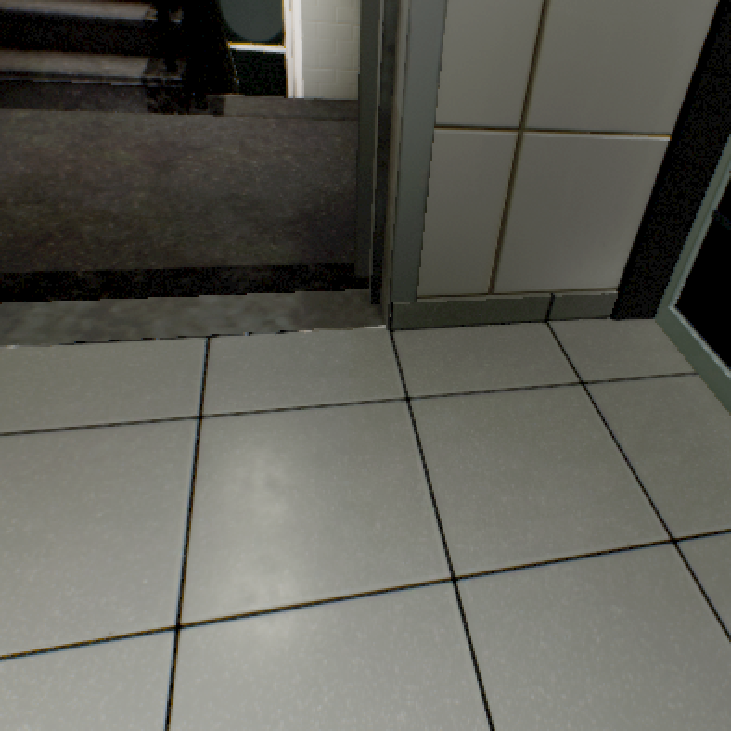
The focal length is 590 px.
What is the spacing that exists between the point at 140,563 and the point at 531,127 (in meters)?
1.28

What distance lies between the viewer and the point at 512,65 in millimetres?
1293

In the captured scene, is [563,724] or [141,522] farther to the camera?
[141,522]

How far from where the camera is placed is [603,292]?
1776mm

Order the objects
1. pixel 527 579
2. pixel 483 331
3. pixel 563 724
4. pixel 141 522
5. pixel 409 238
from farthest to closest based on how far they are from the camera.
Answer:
pixel 483 331, pixel 409 238, pixel 141 522, pixel 527 579, pixel 563 724

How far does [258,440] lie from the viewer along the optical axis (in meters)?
1.45

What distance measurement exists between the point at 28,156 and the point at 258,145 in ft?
2.86

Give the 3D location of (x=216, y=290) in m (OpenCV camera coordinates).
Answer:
(-0.44, -0.23, 1.88)

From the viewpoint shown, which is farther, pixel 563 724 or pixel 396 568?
pixel 396 568

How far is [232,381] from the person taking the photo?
1593mm

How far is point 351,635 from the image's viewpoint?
1.12 m

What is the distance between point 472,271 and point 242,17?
6.49 m

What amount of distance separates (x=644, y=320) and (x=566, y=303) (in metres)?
0.30

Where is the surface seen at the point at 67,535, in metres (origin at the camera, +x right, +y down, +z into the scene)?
(-0.56, 0.32, 1.27)

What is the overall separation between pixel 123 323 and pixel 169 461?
0.53 meters

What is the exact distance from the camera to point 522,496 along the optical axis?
1331 mm

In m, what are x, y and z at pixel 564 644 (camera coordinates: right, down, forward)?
(0.37, 0.51, 1.09)

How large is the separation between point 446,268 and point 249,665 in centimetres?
105

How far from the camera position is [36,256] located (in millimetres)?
1981

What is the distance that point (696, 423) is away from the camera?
1.50 meters

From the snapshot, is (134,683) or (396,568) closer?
(134,683)

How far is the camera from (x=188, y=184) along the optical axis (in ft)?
7.86

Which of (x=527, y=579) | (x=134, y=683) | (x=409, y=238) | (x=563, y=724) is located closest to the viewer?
(x=563, y=724)
